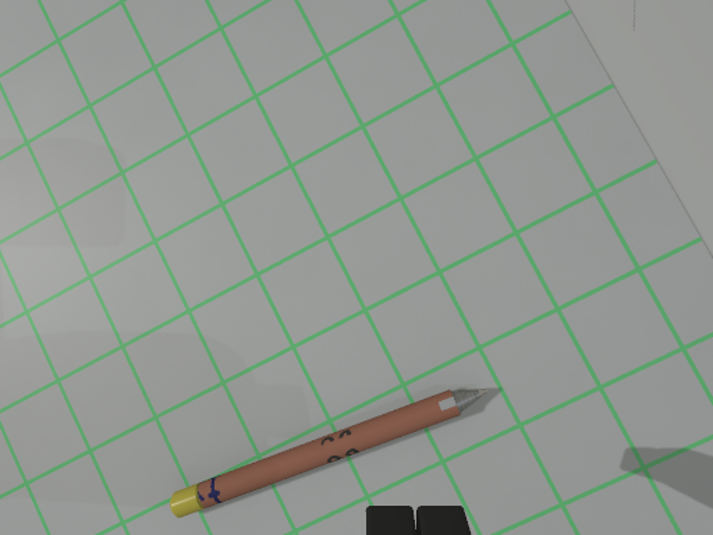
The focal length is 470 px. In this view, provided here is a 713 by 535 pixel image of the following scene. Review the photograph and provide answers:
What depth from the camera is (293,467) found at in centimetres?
15.3

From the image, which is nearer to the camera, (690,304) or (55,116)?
(690,304)

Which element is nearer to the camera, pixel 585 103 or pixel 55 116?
pixel 585 103

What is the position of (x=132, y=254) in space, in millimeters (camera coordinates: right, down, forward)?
(-80, -5, 170)

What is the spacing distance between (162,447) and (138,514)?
0.083ft

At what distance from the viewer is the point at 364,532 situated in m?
0.159

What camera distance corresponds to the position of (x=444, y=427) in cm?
15.7

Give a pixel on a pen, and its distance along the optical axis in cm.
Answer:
[323, 450], 15.2 cm

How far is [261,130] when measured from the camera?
6.52 inches

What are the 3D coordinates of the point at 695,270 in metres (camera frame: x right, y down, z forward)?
(0.106, 0.001, 0.149)

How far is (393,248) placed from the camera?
160 mm

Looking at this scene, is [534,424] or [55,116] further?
[55,116]

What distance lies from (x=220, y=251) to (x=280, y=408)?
0.058 metres

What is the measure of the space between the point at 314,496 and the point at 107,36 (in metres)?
0.179

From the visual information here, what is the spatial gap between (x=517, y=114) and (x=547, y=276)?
0.177ft

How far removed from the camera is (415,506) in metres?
0.157

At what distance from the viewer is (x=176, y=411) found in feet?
0.548

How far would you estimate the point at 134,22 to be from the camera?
17.2 centimetres
